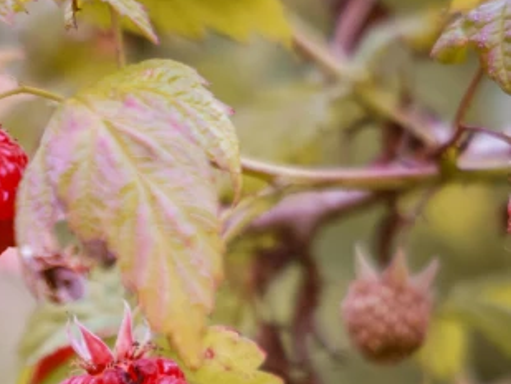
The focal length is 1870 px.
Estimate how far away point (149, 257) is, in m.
0.219
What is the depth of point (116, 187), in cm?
22.0
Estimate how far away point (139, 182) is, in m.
0.222
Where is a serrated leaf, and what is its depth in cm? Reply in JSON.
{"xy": [139, 187], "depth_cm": 22.2}
